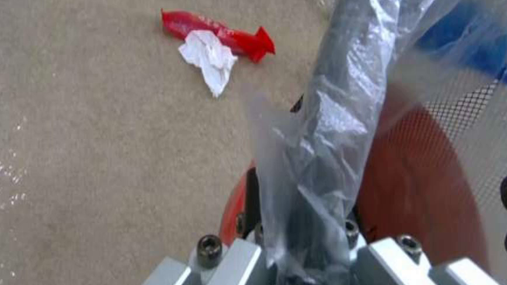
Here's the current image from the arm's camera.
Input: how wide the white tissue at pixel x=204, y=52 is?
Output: ~6.6 cm.
